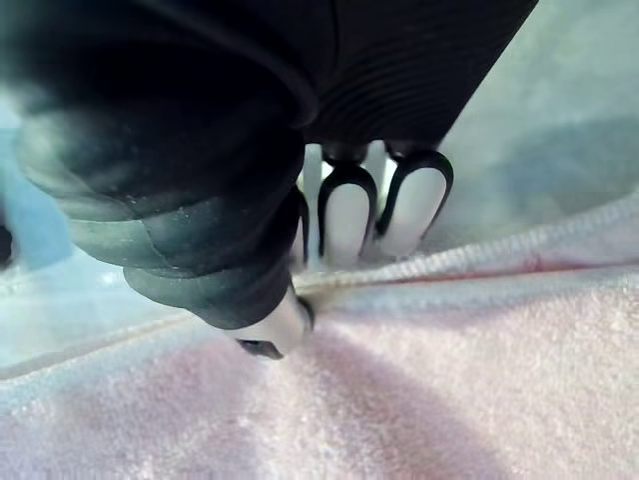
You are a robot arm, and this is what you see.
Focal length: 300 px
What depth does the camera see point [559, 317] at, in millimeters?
110 millimeters

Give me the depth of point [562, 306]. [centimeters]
11.1 centimeters

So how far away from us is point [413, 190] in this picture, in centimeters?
9.7 centimeters

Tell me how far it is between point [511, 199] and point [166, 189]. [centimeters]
15.9 centimeters

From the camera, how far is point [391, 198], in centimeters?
10.1 centimeters

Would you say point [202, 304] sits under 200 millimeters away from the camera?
yes

